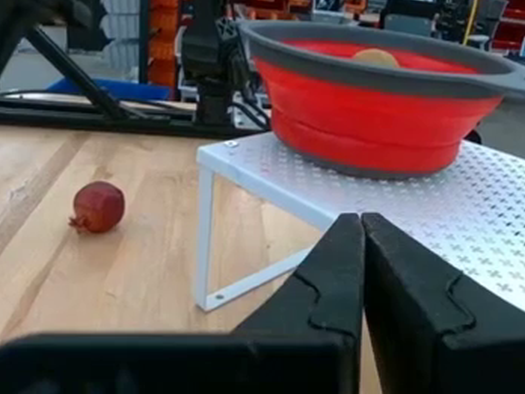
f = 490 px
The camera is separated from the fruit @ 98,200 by 18 inches.
